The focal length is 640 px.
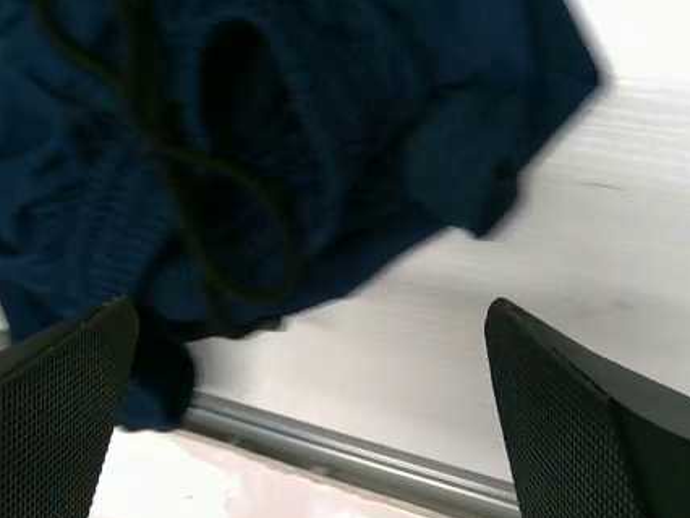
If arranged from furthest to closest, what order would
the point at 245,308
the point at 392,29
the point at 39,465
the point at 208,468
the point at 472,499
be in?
the point at 208,468
the point at 472,499
the point at 245,308
the point at 392,29
the point at 39,465

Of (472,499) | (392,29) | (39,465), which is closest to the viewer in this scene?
(39,465)

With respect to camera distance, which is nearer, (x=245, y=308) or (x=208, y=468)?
(x=245, y=308)

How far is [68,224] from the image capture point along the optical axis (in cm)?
25.1

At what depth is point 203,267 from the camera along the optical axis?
0.817ft

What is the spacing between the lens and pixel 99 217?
24.6 centimetres

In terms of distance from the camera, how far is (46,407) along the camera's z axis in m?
0.104

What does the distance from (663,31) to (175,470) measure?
364mm

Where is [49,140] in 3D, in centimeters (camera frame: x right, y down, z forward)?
(-11.8, -4.8, 24.9)

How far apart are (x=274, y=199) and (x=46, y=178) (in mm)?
92

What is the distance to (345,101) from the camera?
0.233 metres

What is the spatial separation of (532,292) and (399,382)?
0.280 feet

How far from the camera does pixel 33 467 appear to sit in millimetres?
100

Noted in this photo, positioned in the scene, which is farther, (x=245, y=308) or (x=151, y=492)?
(x=151, y=492)

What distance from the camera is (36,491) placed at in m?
0.101

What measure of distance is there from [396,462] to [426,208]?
6.01 inches

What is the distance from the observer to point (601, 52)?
233 millimetres

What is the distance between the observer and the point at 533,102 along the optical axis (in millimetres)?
238

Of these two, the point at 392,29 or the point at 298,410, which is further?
the point at 298,410

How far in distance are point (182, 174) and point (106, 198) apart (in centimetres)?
3.5

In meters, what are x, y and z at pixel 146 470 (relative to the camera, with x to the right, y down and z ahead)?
(-0.132, 0.140, 0.422)

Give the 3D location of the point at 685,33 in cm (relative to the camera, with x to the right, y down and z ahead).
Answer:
(12.0, -8.0, 22.0)

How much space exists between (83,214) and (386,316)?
0.479ft
